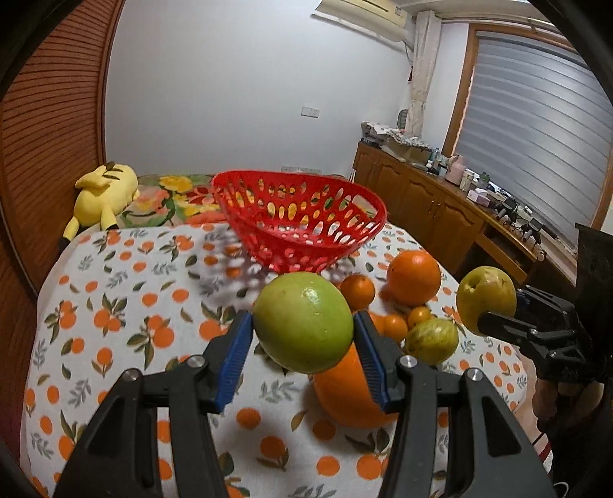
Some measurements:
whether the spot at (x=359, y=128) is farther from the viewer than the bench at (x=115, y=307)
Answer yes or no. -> yes
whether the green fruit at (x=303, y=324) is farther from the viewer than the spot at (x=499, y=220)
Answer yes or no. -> no
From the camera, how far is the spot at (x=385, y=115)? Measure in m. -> 2.074
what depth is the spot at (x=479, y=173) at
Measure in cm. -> 143.2
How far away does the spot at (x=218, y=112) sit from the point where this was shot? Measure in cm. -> 160.9
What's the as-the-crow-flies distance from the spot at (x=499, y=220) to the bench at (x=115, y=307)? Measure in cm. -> 167.3
